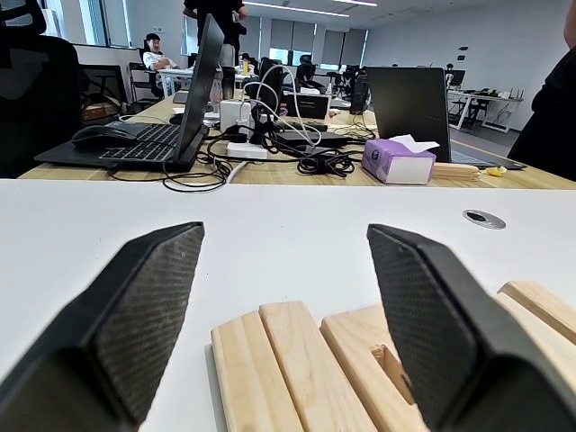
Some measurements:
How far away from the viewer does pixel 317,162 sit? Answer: Its depth is about 0.60 m.
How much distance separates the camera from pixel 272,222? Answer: Depth: 0.38 m.
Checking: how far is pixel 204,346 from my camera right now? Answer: It's 0.21 m away.
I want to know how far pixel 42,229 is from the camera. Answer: Somewhere near 0.32 m.
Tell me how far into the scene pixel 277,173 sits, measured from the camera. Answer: About 0.59 m.
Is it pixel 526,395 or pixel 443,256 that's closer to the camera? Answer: Closer: pixel 526,395
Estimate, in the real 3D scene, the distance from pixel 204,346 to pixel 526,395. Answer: About 0.20 m apart.
